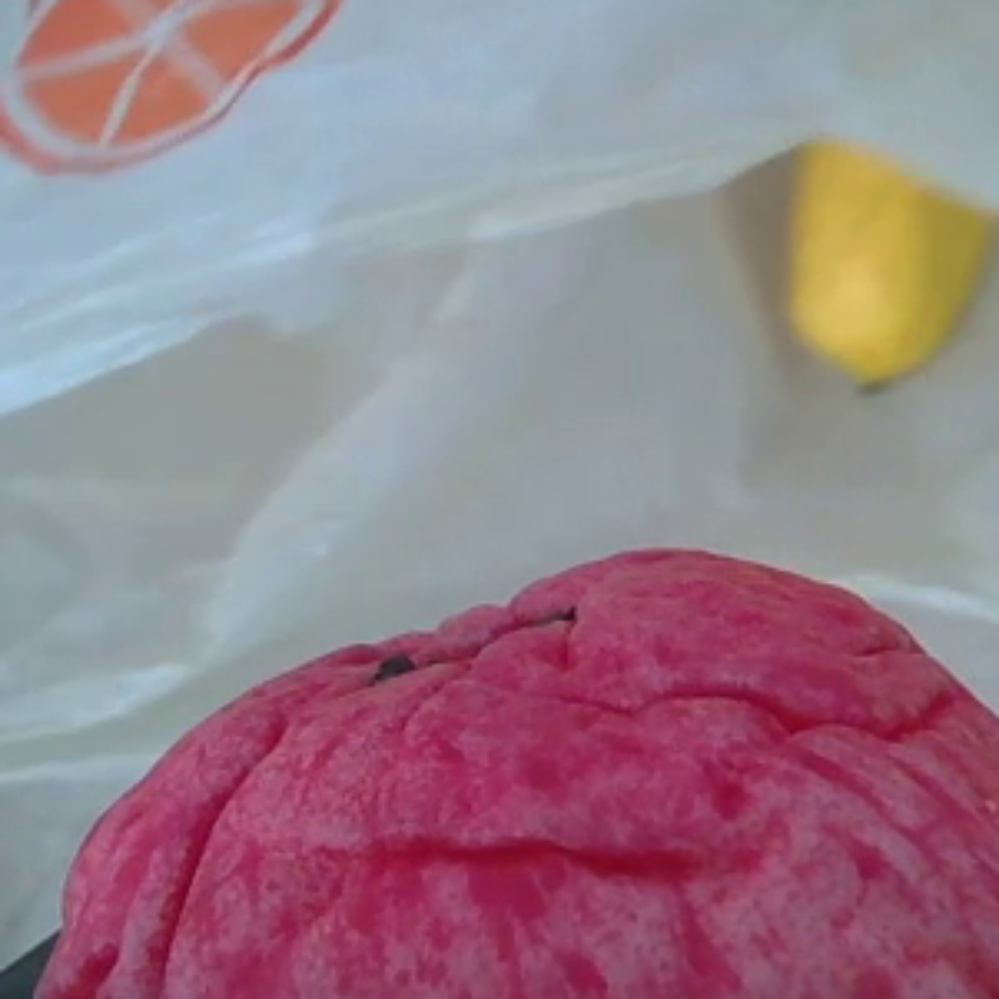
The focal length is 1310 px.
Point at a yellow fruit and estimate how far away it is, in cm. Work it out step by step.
Position in the image: (881, 257)
Opposite edges: (792, 232), (961, 316)
Span in pixels = sqrt((961 - 792)**2 + (316 - 232)**2) = 189 px
Real span ~ 4.5 cm
Depth = focal length * real span / span in pixels = 1310 * 4.5 / 189 = 31.2 cm
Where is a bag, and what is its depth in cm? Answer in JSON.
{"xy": [399, 84], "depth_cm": 17.7}
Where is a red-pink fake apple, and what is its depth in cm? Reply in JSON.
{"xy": [632, 980], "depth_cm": 6.1}
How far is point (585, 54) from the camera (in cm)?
18.0
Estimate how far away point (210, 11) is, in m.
0.18
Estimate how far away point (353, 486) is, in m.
0.24
